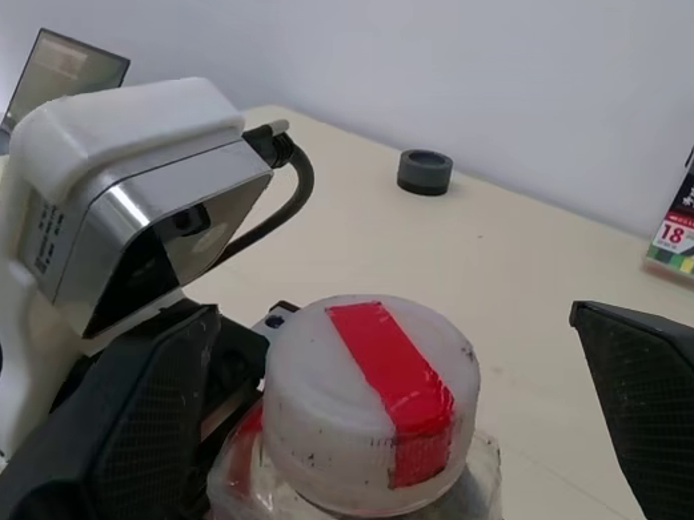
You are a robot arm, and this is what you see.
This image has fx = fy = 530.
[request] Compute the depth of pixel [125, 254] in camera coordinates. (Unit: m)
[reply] 0.09
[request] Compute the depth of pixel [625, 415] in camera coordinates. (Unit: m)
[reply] 0.08
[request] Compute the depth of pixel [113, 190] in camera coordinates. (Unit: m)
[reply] 0.09
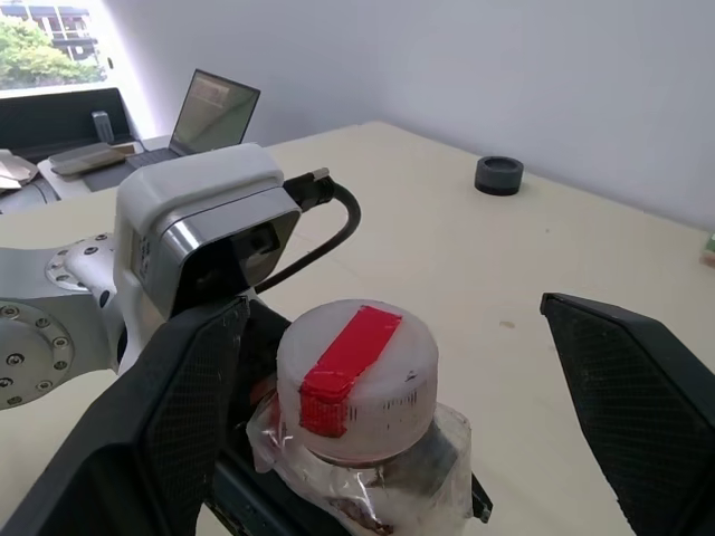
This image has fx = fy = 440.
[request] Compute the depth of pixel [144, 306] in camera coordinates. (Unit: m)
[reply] 0.14
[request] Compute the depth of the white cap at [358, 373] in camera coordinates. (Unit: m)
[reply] 0.09
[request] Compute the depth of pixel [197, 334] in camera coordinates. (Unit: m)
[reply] 0.07
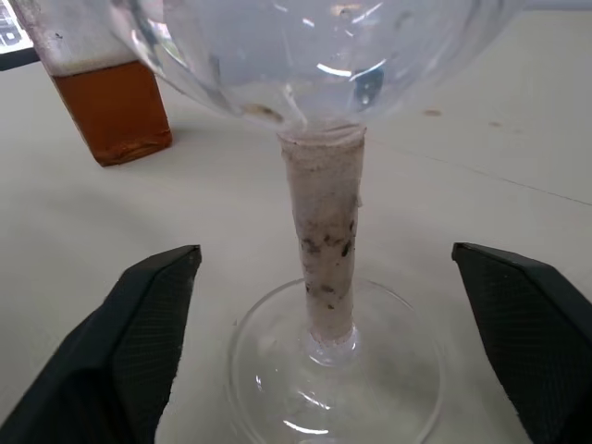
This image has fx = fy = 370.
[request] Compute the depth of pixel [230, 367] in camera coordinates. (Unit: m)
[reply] 0.14
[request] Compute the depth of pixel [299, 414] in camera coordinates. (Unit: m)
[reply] 0.12
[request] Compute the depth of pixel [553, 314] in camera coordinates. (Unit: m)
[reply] 0.06
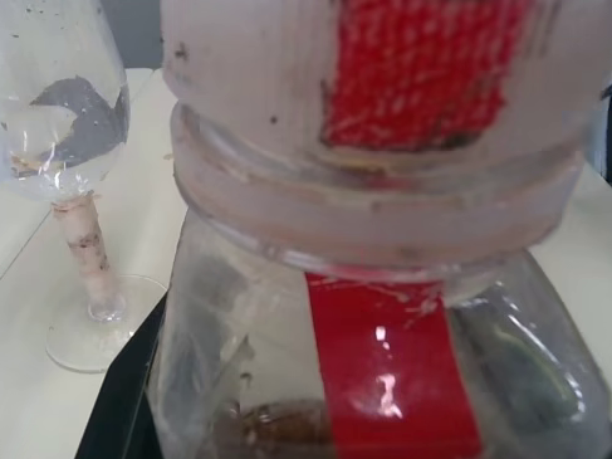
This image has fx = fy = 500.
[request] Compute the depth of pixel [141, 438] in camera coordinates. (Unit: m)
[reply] 0.06
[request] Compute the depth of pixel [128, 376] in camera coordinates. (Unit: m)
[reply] 0.07
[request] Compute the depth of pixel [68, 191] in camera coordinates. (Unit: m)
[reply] 0.20
